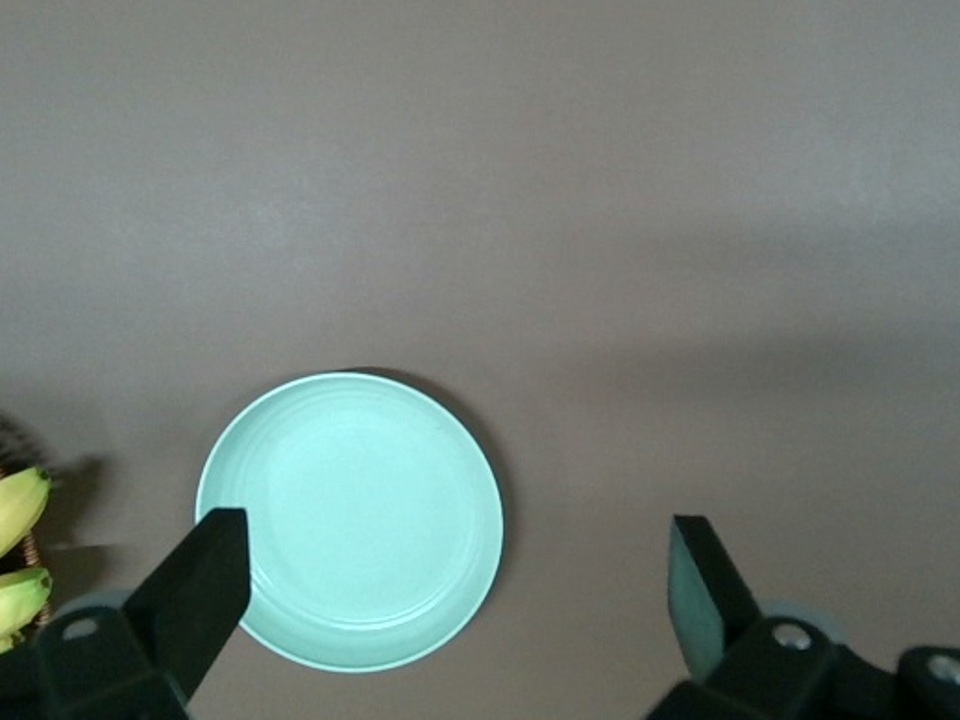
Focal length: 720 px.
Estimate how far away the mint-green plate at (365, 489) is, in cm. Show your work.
Actual span ≈ 19.7 cm
Edge pixels: (297, 381), (414, 659)
Span in the image = √((414 − 297)² + (659 − 381)²) = 302 px
Depth = focal length × actual span / span in the image = 720 × 19.7 / 302 = 47.0 cm
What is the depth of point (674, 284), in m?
0.47
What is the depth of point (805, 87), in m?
0.46
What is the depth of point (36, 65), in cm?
46.6
